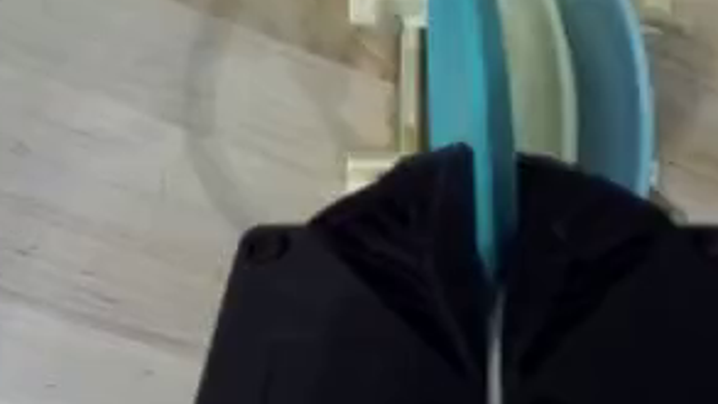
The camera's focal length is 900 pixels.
1. How far back from the lens is point 79,388?
393 millimeters
2. So how far away from us is the small light-wood dish rack at 383,6 in this picture?
332 millimeters
3. Which has the lower depth value, point 167,258 or the sky-blue plate at 604,72?
The sky-blue plate at 604,72
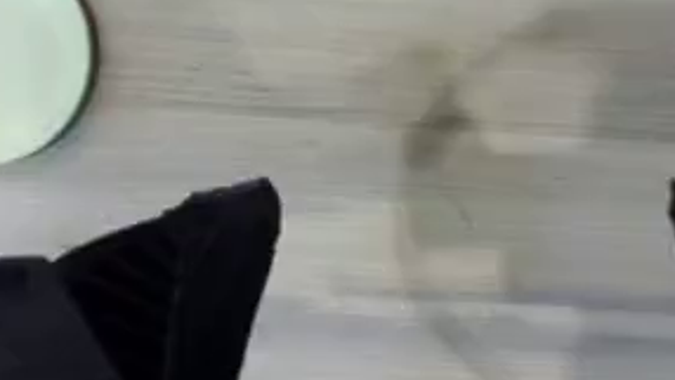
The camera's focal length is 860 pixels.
4. How far back from the lens is point 650,76?
416 millimeters
5. So how far away from us is point 539,112 in this picture?
427 millimeters
